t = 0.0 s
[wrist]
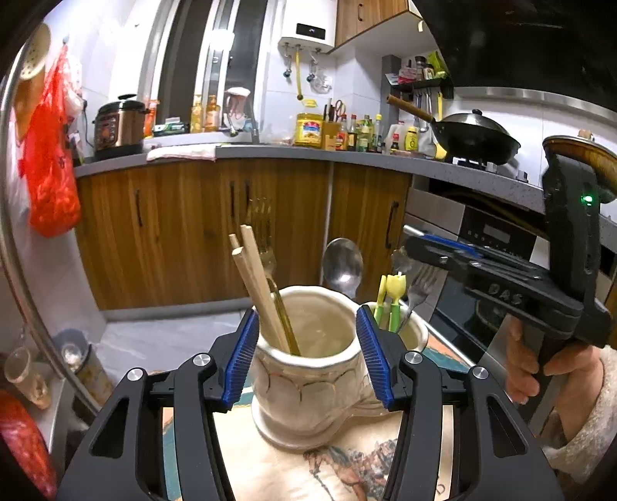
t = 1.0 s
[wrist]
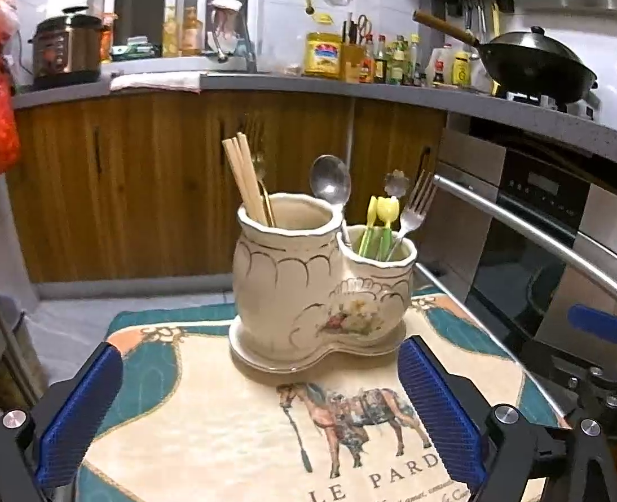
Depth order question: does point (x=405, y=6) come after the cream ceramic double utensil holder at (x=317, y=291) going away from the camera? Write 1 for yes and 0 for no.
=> 1
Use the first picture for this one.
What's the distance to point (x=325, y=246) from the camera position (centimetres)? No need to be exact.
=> roughly 116 cm
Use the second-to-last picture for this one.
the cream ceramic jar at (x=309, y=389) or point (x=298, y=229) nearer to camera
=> the cream ceramic jar at (x=309, y=389)
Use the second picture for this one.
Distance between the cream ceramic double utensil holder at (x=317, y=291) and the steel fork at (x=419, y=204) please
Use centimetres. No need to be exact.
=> roughly 17 cm
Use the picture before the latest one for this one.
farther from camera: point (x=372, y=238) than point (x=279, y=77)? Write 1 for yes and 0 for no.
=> 0
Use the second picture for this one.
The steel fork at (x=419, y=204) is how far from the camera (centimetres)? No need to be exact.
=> roughly 36 cm
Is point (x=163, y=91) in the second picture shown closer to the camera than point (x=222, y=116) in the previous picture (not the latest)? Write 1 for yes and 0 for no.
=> 1
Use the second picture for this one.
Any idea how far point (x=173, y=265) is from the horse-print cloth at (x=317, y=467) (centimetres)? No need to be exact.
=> roughly 107 cm
